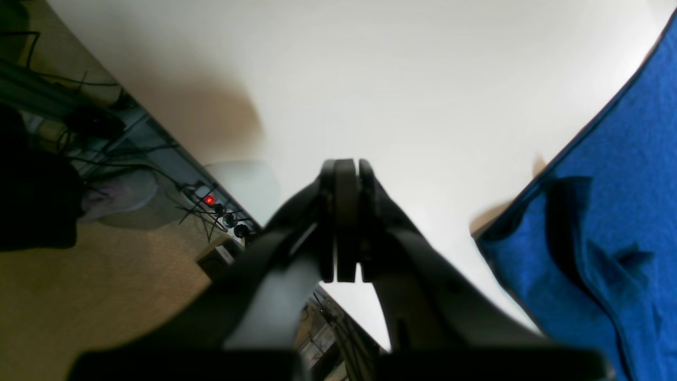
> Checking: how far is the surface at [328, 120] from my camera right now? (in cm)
17.9 cm
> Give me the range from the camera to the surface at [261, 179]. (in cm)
17.0 cm
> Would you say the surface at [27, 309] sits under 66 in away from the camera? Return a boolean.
True
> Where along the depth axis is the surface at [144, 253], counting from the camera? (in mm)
838 mm
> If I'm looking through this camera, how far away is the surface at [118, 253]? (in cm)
82.4 cm
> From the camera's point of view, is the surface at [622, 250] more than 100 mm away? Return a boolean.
True
